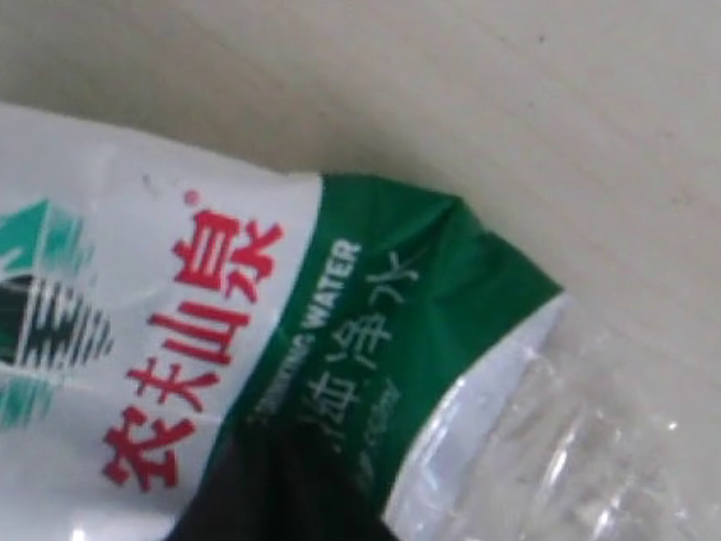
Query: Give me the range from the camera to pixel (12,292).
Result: approx. 3.6 in
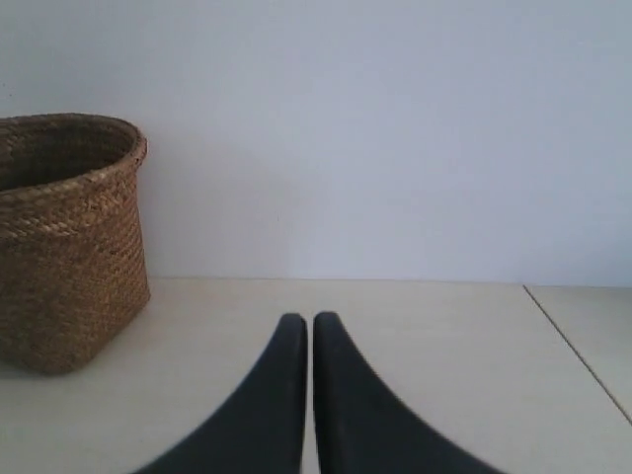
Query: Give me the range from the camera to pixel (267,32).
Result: approx. 22.8 in
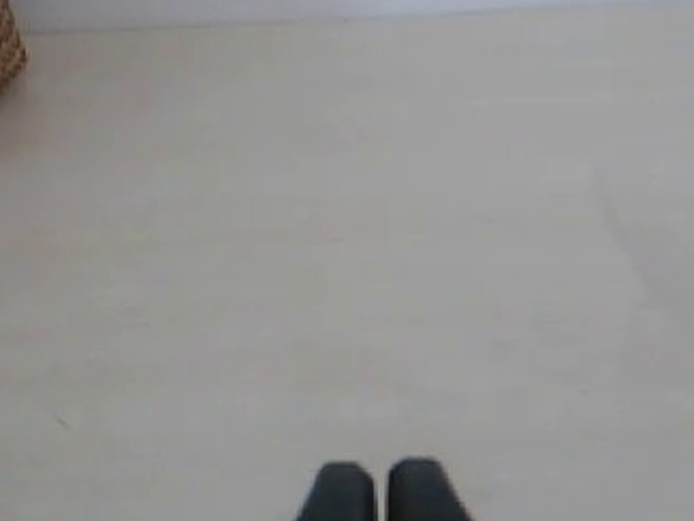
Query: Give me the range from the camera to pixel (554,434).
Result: approx. 14.4 in
